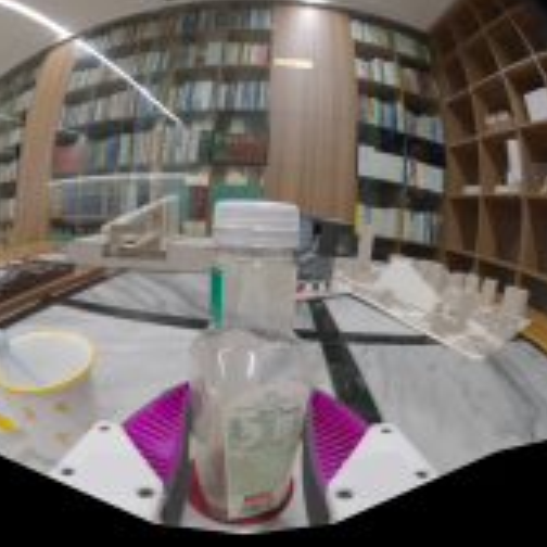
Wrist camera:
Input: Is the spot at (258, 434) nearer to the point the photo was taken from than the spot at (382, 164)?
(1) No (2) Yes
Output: 2
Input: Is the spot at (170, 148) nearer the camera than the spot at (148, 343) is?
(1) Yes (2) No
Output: 2
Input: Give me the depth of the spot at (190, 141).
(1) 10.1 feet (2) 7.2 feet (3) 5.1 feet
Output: 2
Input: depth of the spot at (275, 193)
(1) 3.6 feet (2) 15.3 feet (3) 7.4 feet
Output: 3
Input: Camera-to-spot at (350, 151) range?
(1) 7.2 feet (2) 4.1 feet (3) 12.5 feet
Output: 1
